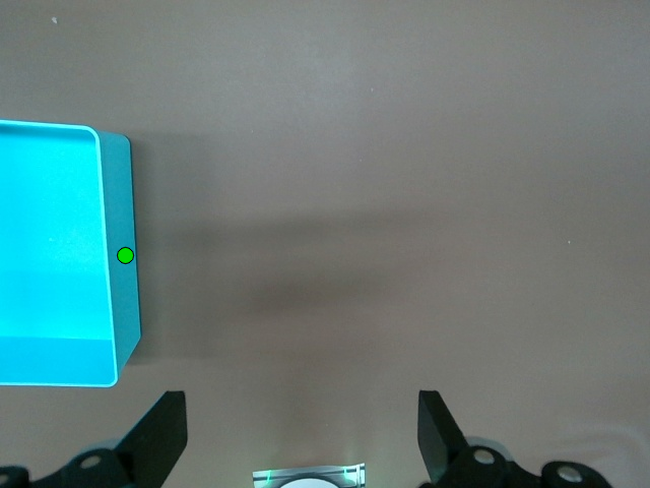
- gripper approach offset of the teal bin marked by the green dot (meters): 0.343
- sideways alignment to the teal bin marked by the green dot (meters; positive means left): +0.251
